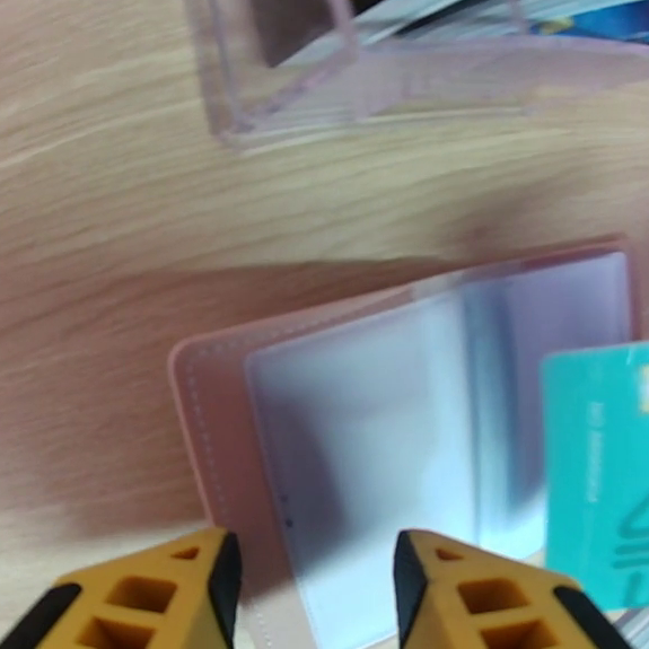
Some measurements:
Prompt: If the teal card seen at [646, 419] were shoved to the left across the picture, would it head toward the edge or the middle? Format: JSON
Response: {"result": "the middle"}

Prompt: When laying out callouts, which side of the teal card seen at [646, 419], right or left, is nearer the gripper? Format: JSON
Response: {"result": "left"}

